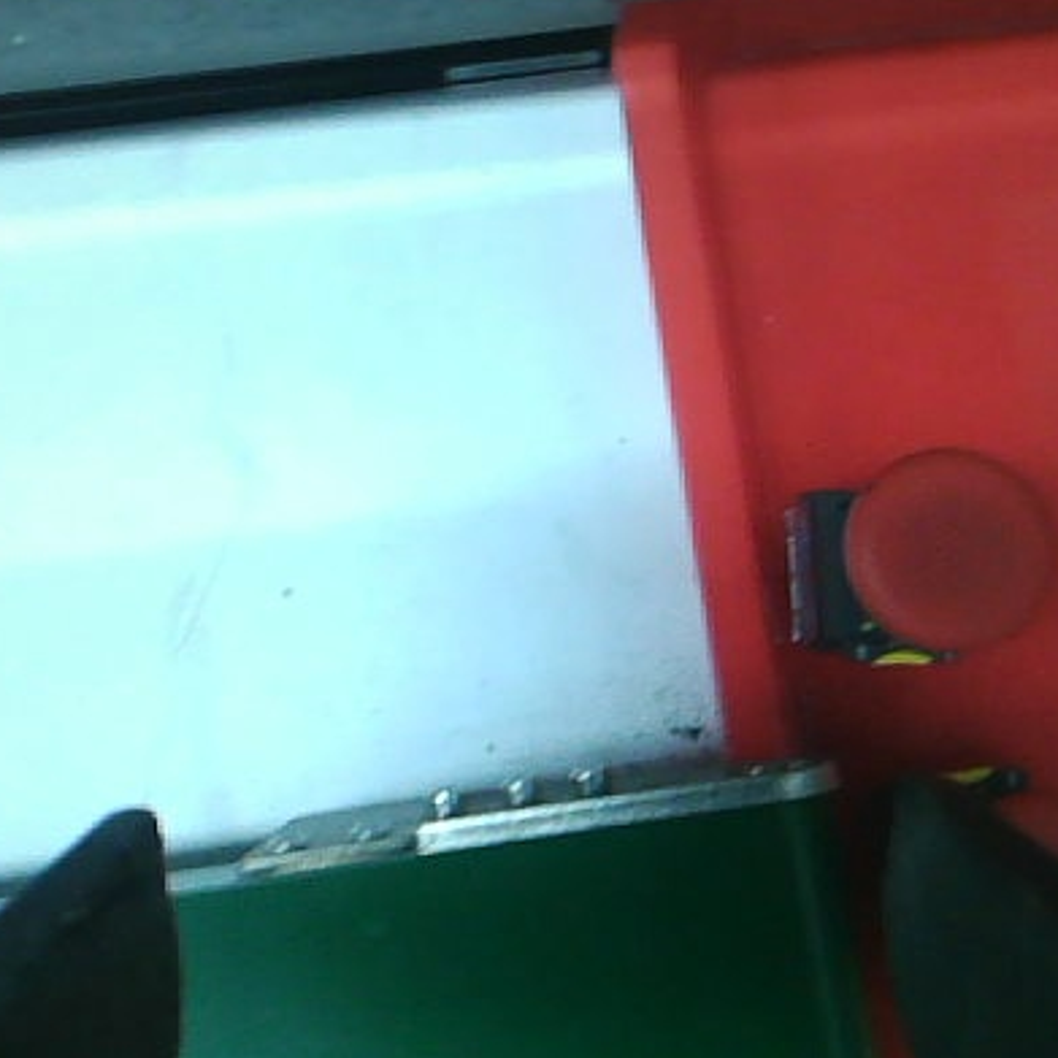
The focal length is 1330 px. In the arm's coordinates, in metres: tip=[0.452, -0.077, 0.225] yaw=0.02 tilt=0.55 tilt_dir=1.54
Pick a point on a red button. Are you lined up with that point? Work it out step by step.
Red button: pixel (937, 556)
Where the gripper would land: (527, 842)
Offset right in the picture ≈ 0.075 m
Offset up in the picture ≈ 0.049 m
Picture right, in the arm's axes = (cos(yaw), sin(yaw)) = (cos(0.02), sin(0.02)) = (1.000, 0.020)
Picture up, in the arm's axes = (-sin(yaw), cos(yaw)) = (-0.020, 1.000)
Move = offset right × picture right + offset up × picture up = 0.075 × (1.000, 0.020) + 0.049 × (-0.020, 1.000) = (0.074, 0.051) m
Goal = tip + move = (0.452, -0.077) + (0.074, 0.051) = (0.526, -0.026) m
Distance to move = √(0.074² + 0.051²) = 0.090 m
Lined up (within 0.02 m)? 0.090 ≥ 0.02, so no
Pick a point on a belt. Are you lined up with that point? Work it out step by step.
Belt: pixel (526, 1026)
Where the gripper would land: (527, 842)
Offset right in the picture ≈ -0.001 m
Offset up in the picture ≈ -0.032 m
Picture right, in the arm's axes = (cos(yaw), sin(yaw)) = (cos(0.02), sin(0.02)) = (1.000, 0.020)
Picture up, in the arm's axes = (-sin(yaw), cos(yaw)) = (-0.020, 1.000)
Move = offset right × picture right + offset up × picture up = -0.001 × (1.000, 0.020) + (-0.032) × (-0.020, 1.000) = (0.000, -0.032) m
Goal = tip + move = (0.452, -0.077) + (0.000, -0.032) = (0.452, -0.109) m
Distance to move = √(0.000² + (-0.032)²) = 0.032 m
Lined up (within 0.02 m)? 0.032 ≥ 0.02, so no
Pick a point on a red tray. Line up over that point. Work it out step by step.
Red tray: pixel (1016, 269)
Where the gripper would land: (527, 842)
Offset right in the picture ≈ 0.123 m
Offset up in the picture ≈ 0.131 m
Picture right, in the arm's axes = (cos(yaw), sin(yaw)) = (cos(0.02), sin(0.02)) = (1.000, 0.020)
Picture up, in the arm's axes = (-sin(yaw), cos(yaw)) = (-0.020, 1.000)
Move = offset right × picture right + offset up × picture up = 0.123 × (1.000, 0.020) + 0.131 × (-0.020, 1.000) = (0.120, 0.133) m
Goal = tip + move = (0.452, -0.077) + (0.120, 0.133) = (0.572, 0.056) m
Distance to move = √(0.120² + 0.133²) = 0.179 m
Lined up before the move (within 0.02 m)? 0.179 ≥ 0.02, so no
